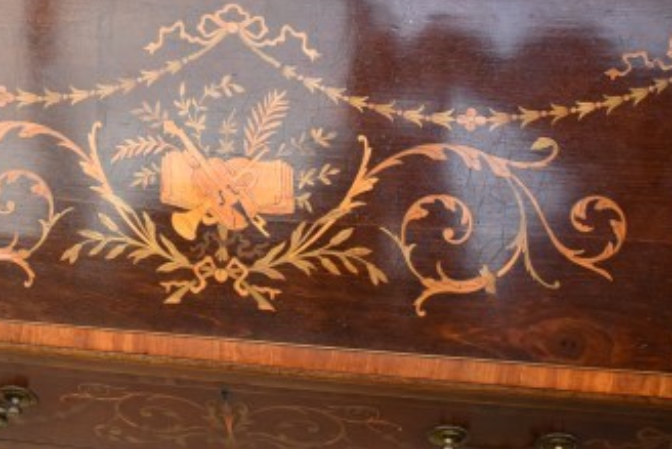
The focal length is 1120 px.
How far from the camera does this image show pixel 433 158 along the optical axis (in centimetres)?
114

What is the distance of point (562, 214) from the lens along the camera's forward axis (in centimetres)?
115

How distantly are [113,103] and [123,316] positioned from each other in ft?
0.73

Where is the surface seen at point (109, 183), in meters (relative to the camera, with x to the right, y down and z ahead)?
(-0.24, -0.04, 1.15)

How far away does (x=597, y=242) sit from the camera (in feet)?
3.78

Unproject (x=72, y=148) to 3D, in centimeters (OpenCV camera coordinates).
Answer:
(-27, -8, 115)

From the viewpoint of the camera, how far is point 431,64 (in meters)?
1.14

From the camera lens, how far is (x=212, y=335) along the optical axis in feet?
3.81

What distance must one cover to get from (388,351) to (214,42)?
361 millimetres

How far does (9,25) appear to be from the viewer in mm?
1145

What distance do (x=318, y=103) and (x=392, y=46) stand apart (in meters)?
0.09

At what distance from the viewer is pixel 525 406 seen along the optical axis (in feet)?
3.98

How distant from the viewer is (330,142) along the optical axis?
3.75ft

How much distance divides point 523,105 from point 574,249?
15cm

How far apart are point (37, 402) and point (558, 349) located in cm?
59

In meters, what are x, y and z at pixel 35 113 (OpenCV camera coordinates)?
(-0.31, -0.11, 1.15)

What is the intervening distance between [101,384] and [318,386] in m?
0.25

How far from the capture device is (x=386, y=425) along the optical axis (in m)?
1.28
